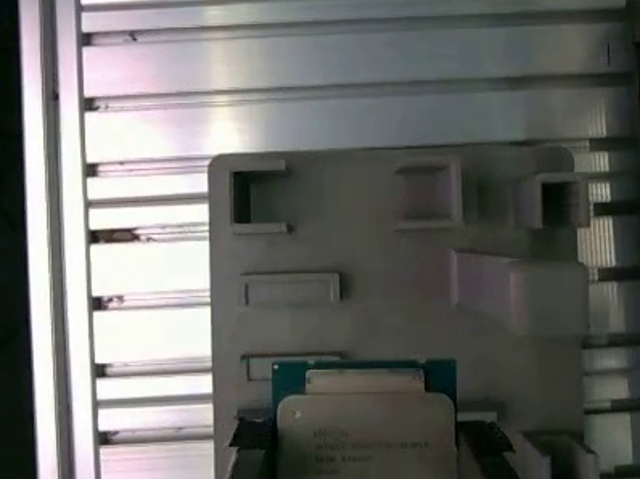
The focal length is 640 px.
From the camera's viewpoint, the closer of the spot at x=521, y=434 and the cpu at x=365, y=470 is the cpu at x=365, y=470.
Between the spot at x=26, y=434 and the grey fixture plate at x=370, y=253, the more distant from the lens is the spot at x=26, y=434.
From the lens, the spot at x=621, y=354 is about 15.1in away.
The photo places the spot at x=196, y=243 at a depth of 15.0in.
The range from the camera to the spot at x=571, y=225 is 13.7in.
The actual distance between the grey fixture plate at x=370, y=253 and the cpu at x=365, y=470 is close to 9.2in.
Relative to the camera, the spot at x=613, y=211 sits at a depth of 15.0in.
